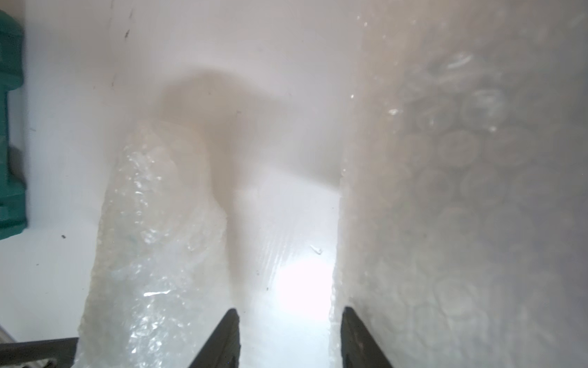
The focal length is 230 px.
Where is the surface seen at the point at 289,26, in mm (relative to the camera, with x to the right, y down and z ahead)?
(-4, -91, 148)

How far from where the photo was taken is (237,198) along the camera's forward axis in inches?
6.68

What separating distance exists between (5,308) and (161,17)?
45.2 centimetres

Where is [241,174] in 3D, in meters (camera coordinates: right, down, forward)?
(-0.038, -0.007, 0.166)

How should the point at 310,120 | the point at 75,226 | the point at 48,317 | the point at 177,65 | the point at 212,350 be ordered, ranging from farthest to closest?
the point at 48,317
the point at 75,226
the point at 177,65
the point at 310,120
the point at 212,350

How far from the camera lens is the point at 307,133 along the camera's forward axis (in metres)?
0.150

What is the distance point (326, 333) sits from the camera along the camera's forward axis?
160 millimetres

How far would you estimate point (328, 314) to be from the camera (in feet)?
0.518

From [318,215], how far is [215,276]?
94 millimetres

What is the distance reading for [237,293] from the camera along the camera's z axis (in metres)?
0.180

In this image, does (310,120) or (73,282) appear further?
(73,282)

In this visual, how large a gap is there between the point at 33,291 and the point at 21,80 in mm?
236

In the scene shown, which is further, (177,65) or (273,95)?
(177,65)

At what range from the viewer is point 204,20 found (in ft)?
0.542

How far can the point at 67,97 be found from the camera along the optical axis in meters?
0.219

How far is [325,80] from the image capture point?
0.144m

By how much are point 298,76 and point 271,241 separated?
104mm

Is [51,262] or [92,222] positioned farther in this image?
[51,262]

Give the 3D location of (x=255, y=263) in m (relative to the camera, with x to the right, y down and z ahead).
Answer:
(-0.029, 0.055, 0.172)

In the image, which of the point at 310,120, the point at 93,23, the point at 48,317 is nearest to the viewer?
the point at 310,120

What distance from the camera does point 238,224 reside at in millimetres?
172

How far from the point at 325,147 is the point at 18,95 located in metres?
0.342

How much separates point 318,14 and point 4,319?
0.558m
